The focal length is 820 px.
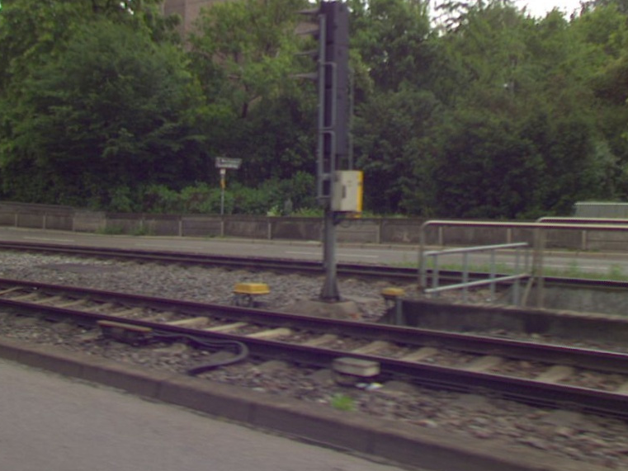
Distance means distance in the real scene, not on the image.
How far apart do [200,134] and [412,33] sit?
1267 cm

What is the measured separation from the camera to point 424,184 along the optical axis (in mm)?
28893

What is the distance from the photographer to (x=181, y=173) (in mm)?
38139

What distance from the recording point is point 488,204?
26708 millimetres

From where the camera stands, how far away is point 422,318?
9.14 metres

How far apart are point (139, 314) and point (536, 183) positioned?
1869cm

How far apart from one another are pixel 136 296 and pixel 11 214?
30844 millimetres

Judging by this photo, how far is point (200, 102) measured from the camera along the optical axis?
36.4 metres

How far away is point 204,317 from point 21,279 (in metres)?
5.86

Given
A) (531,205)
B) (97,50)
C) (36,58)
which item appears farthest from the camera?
(36,58)

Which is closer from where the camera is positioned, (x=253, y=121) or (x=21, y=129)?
(x=21, y=129)

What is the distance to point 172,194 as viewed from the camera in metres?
38.3

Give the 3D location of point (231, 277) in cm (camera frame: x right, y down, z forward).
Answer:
(-157, 77, 1570)

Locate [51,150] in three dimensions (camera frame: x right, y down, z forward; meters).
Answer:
(-11.31, -3.57, 34.99)

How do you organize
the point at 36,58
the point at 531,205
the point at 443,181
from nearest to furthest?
1. the point at 443,181
2. the point at 531,205
3. the point at 36,58

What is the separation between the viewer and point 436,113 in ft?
111

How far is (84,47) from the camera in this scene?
123 ft

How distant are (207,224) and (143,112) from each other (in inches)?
277

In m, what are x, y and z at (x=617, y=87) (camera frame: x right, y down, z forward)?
(17.63, -8.37, 47.91)

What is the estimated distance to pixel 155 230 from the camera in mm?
31628

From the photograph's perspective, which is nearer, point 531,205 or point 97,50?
point 531,205

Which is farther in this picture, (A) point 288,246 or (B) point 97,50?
(B) point 97,50

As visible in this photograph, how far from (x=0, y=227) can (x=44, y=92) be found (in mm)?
7312
